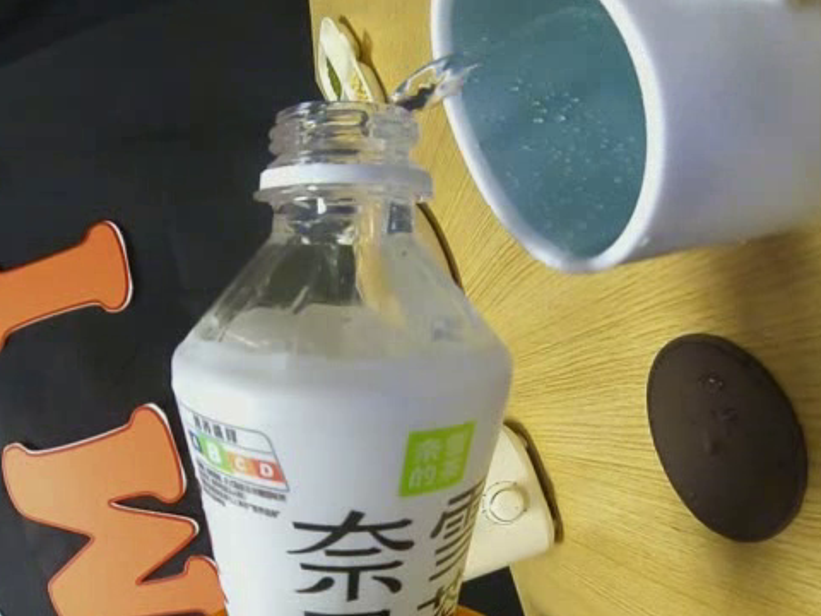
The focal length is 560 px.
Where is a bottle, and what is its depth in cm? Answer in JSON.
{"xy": [337, 361], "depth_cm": 7.8}
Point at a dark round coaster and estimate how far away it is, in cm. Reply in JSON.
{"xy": [726, 430], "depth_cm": 20.2}
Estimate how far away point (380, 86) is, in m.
0.506
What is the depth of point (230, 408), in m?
0.080
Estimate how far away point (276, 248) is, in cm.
9.3
